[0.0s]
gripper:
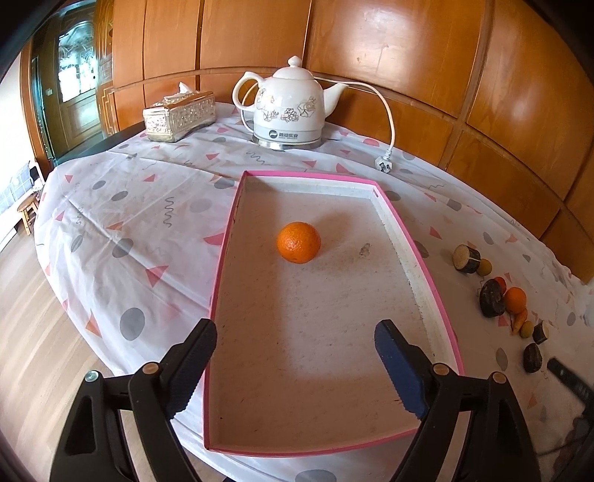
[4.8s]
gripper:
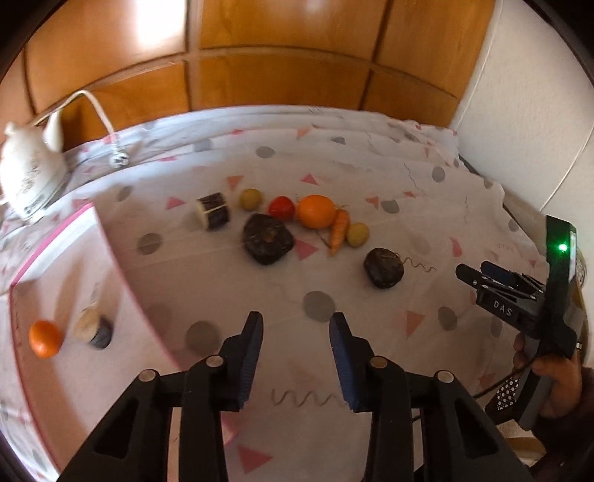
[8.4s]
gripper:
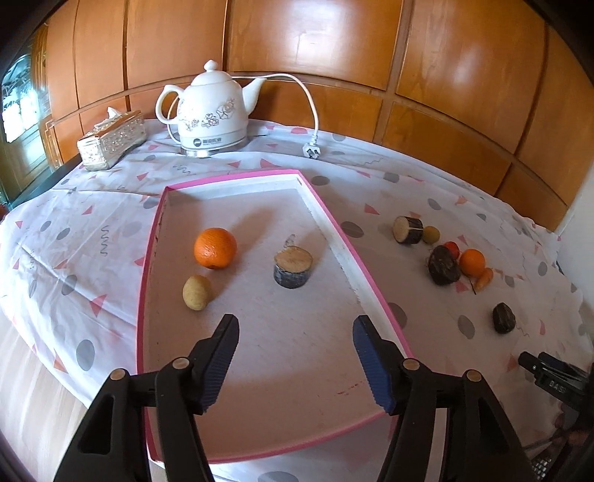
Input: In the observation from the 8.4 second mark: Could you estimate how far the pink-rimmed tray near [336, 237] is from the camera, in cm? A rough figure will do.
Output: Approximately 23 centimeters.
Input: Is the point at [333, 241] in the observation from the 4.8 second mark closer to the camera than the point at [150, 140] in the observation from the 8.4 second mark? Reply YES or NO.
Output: YES.
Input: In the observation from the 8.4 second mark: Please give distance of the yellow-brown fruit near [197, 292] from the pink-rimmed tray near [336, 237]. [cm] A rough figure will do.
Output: Approximately 14 centimeters.
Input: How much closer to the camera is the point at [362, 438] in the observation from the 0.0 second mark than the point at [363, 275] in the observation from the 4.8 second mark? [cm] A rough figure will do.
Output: 11 centimeters.
